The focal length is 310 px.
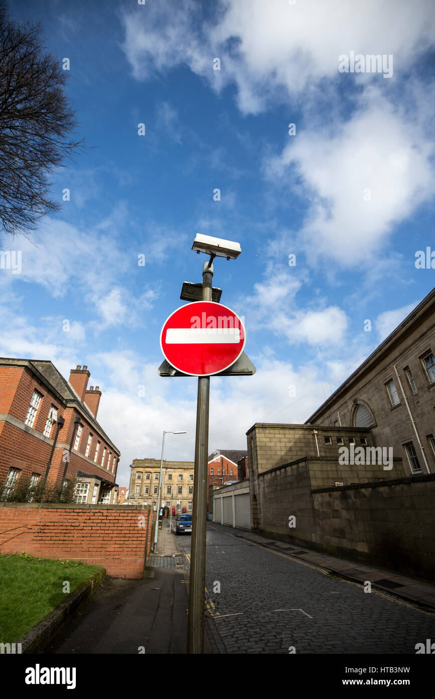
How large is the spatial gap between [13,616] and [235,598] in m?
4.48

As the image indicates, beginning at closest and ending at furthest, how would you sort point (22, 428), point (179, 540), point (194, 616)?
point (194, 616), point (22, 428), point (179, 540)

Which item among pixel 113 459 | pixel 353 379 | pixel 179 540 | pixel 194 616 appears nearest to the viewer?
pixel 194 616

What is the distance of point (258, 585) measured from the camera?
26.0 feet

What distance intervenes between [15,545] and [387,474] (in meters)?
18.1

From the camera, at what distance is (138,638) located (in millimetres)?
4359

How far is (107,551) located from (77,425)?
13.6 meters

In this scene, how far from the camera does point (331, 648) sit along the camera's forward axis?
4113mm

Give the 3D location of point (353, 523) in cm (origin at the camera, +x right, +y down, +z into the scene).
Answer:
(490, 624, 1129)

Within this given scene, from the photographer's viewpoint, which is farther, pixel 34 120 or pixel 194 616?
pixel 34 120

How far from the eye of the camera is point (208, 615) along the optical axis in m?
5.66

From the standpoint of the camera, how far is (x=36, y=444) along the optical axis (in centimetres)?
1505

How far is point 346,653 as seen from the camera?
12.7 ft

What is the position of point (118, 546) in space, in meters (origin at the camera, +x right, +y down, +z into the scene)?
(-2.59, 5.17, 8.23)

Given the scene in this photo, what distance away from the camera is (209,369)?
8.07 ft

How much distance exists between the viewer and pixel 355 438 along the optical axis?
77.4 feet

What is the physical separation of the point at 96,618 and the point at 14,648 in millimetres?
2241

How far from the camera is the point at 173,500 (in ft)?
191

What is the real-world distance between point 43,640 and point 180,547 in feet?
46.2

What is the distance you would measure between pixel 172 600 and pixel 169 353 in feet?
21.2

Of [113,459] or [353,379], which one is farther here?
[113,459]

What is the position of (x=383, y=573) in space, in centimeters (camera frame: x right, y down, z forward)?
(479, 645, 905)

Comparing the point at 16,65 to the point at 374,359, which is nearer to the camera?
the point at 16,65
